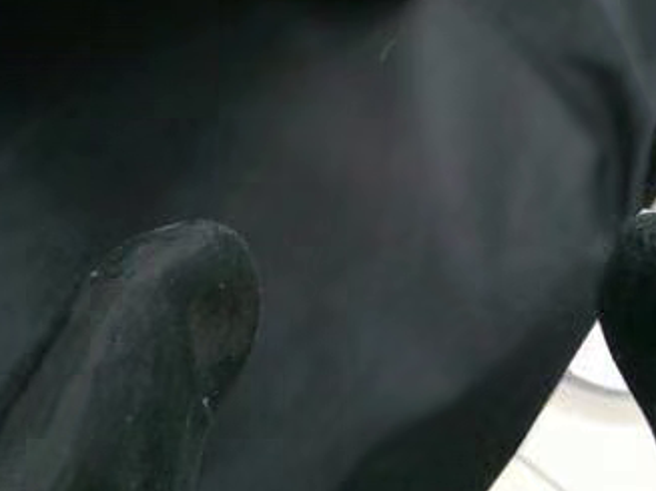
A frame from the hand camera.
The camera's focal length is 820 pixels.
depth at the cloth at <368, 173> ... 0.154 meters
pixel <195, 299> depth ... 0.085 meters
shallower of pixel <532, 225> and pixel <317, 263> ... pixel <317, 263>
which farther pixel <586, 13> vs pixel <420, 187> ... pixel <586, 13>
